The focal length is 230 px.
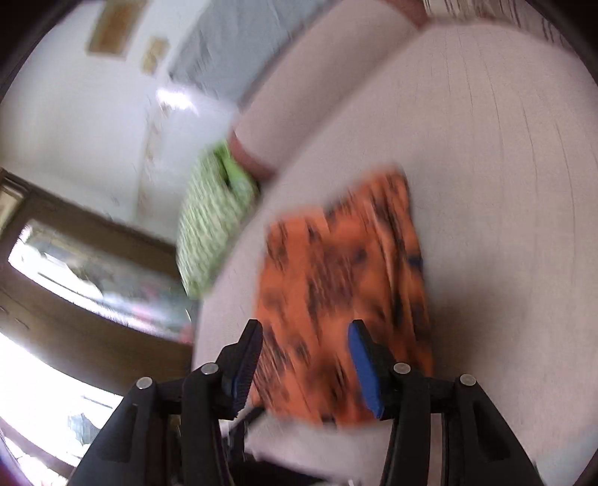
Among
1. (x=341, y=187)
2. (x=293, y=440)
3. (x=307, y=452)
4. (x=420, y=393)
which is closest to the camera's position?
(x=420, y=393)

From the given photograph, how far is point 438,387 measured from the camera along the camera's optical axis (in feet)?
0.217

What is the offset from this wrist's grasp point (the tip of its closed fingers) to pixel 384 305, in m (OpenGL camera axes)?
(0.058, 0.006, -0.027)

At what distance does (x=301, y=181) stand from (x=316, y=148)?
0.297 ft

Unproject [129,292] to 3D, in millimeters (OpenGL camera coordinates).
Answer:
(-999, -170, -1038)

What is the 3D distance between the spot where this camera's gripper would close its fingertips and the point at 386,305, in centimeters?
6.5

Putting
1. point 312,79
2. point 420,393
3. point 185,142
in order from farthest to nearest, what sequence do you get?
point 185,142, point 312,79, point 420,393

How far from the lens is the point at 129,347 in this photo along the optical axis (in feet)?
2.934

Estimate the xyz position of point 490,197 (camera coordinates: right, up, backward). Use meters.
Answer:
(0.162, 0.057, -0.144)

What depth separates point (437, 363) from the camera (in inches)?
5.68

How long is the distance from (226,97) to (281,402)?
873 mm

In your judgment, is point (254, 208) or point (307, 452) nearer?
point (307, 452)

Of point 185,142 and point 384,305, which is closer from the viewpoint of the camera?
point 384,305

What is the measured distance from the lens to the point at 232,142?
693 mm

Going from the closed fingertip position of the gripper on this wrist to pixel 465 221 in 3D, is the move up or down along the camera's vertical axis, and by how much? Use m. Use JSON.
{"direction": "up", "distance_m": 0.073}

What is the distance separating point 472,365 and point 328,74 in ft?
2.140

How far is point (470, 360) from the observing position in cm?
12.3

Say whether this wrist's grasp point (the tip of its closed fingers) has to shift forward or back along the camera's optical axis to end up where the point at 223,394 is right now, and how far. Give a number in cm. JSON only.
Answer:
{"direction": "back", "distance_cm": 6.0}

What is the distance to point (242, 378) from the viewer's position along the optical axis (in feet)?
0.256

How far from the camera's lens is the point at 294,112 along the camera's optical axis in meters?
0.539

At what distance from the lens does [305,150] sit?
546 mm

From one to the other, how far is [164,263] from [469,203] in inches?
59.16

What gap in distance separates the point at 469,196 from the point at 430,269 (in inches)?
3.13

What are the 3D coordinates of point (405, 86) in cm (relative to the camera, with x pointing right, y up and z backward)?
(17.8, 30.8, -28.1)

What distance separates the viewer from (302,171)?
507 millimetres

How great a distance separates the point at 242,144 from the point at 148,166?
2.355ft

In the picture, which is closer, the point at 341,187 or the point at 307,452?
the point at 307,452
